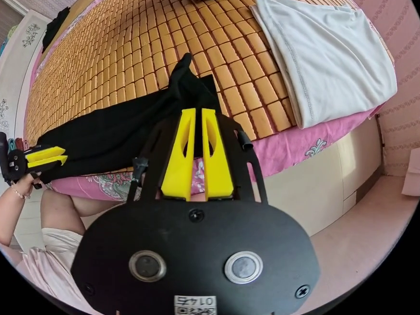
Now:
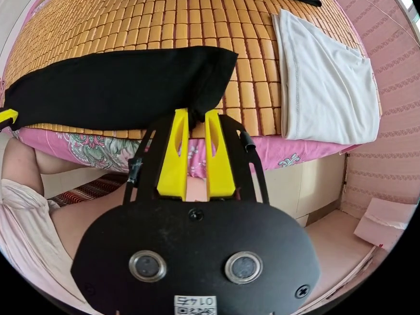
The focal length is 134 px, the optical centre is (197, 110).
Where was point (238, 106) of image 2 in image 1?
[244, 110]
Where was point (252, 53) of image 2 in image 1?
[242, 53]
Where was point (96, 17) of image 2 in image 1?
[94, 65]
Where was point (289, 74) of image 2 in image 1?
[285, 59]
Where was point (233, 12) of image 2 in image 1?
[212, 20]
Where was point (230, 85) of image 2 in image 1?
[230, 92]
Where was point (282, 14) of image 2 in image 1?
[259, 2]
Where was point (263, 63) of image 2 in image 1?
[256, 58]
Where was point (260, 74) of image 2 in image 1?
[257, 70]
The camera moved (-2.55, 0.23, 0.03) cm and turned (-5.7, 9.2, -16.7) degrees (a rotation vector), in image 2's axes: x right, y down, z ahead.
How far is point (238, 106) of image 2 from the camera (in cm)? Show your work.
Match in image 1: (244, 110)
Lens distortion: small
Without the rotation = (244, 110) rotated by (5.7, -9.2, 16.7) degrees = (221, 107)
Shift in x = 221 - 238 = -17 px
Pixels from centre = 221 - 197 = 24 px
Depth = (focal length · move right - pixels from centre · move ahead) / shift = (134 · (-2.55) - 24 · 0.03) / (-17) = (-341.7 - 0.72) / (-17) = -342.42 / (-17) = 20.1 cm
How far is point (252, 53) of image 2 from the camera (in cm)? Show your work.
Match in image 1: (242, 53)
Lens distortion: too large to triangulate
Depth ≈ 22.0 cm
